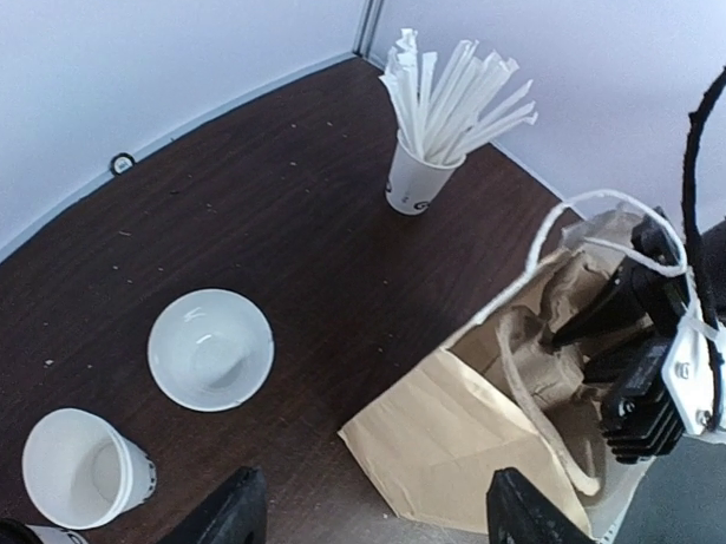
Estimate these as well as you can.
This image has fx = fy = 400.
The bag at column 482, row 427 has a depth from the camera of 16.8cm.
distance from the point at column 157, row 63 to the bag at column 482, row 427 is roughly 56.6cm
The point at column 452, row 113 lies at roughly 46.1cm from the camera.
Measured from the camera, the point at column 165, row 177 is 49.6cm away.
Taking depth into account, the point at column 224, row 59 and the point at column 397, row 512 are 65.2cm apart.
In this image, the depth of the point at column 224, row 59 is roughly 54.0cm.
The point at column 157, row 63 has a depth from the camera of 44.6cm.
